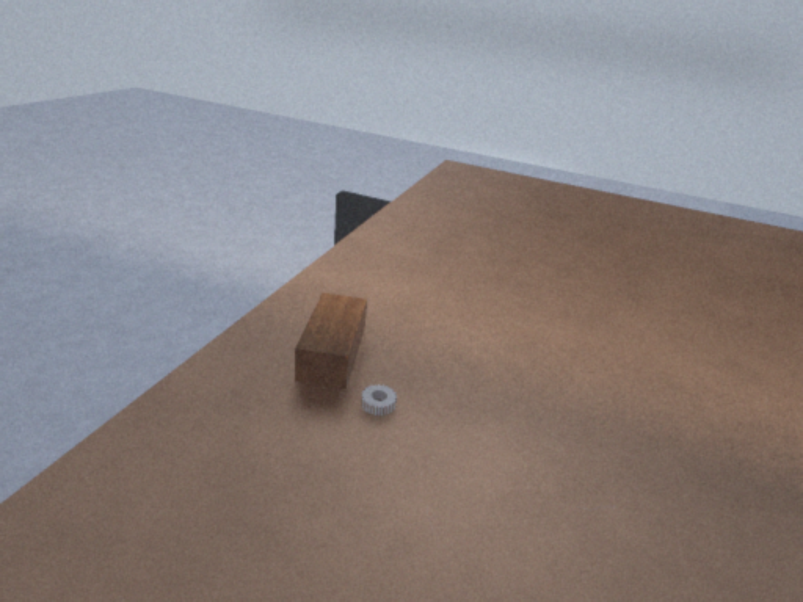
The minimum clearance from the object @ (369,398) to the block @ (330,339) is 1.8 cm.
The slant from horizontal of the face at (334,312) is 0°.
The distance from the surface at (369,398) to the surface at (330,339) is 6.2 cm.
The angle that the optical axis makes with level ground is 30°.
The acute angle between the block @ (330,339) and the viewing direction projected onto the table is 3°.
